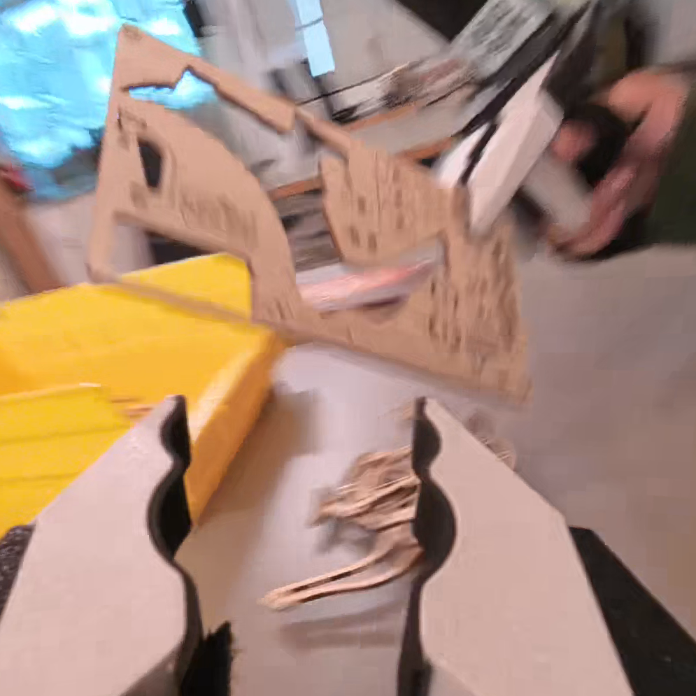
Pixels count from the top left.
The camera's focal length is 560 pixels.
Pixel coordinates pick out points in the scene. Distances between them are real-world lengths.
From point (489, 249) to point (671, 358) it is 17.0 cm.
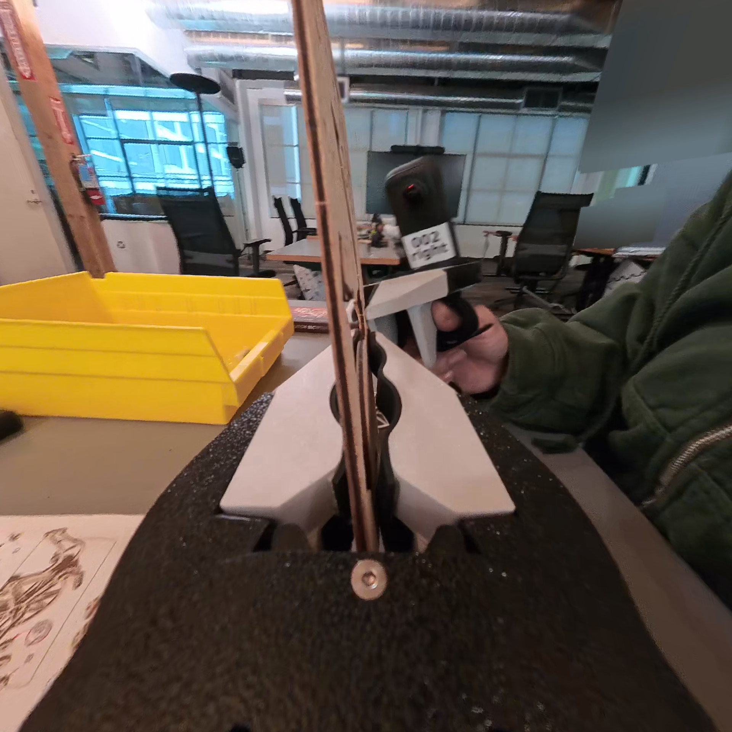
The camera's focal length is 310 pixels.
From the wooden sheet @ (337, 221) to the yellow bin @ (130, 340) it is 25.4 cm.
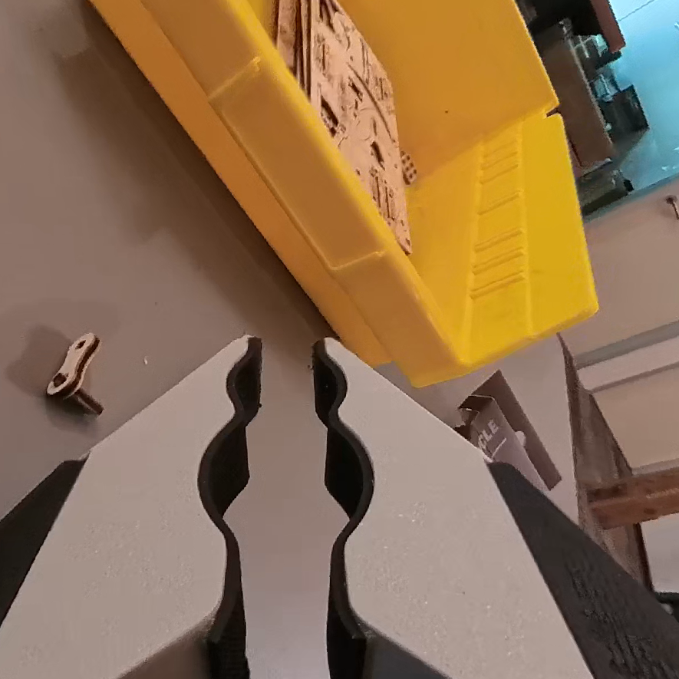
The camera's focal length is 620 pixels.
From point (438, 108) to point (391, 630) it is 45.8 cm.
